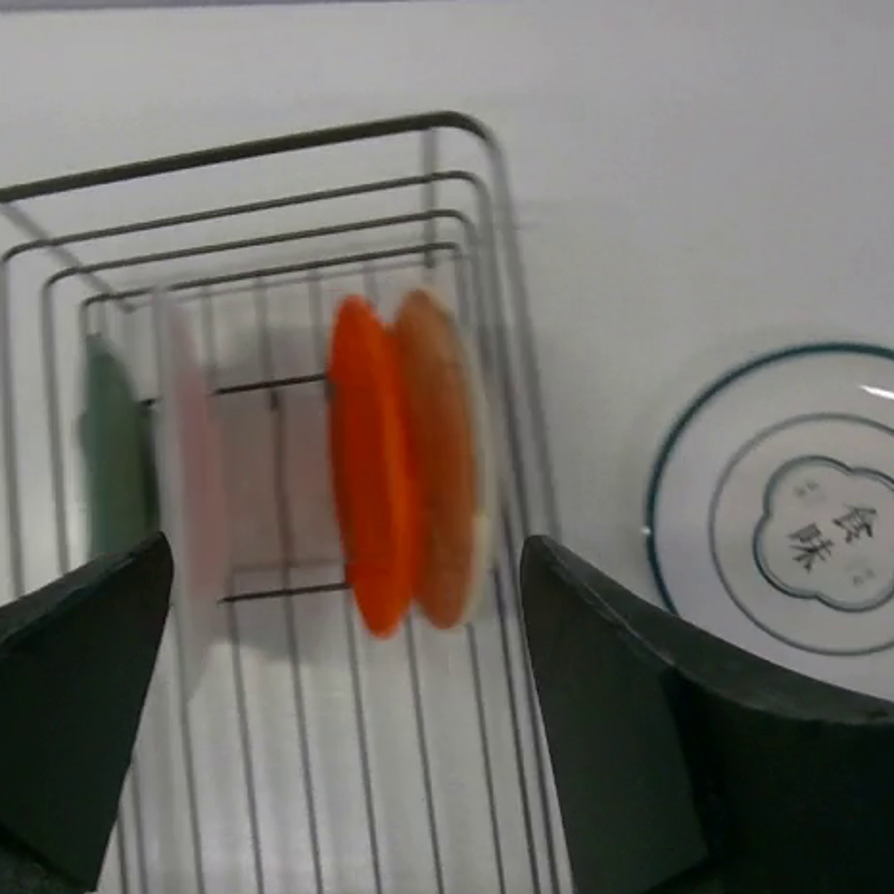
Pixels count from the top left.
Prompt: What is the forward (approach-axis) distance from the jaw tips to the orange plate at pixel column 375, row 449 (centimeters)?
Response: 11

